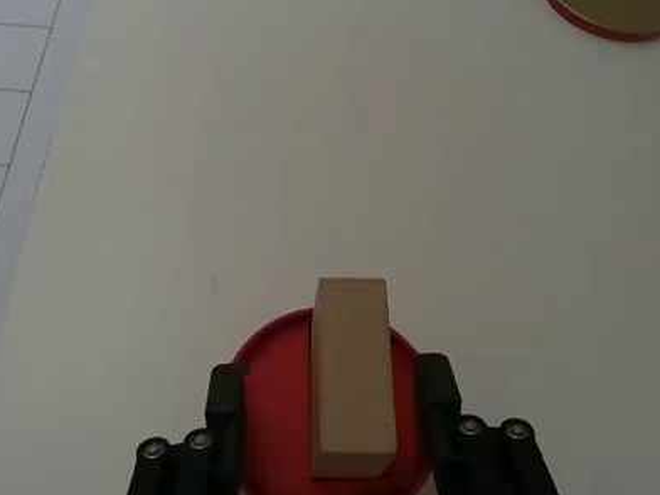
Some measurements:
(1) I'd like the distance from the camera to the small tan wooden block stamp. A rough figure will do. Answer "NOT_FOUND" if you can't see it.
Solution: Around 0.17 metres.
(2) What's the depth of the spot at pixel [244, 137] in this frame? A rough figure will do.
Solution: That's 0.24 metres.
(3) Looking at this photo, what's the depth of the flat red disc? A rough figure will do. Answer "NOT_FOUND" if you can't see it.
Solution: 0.18 metres or so.
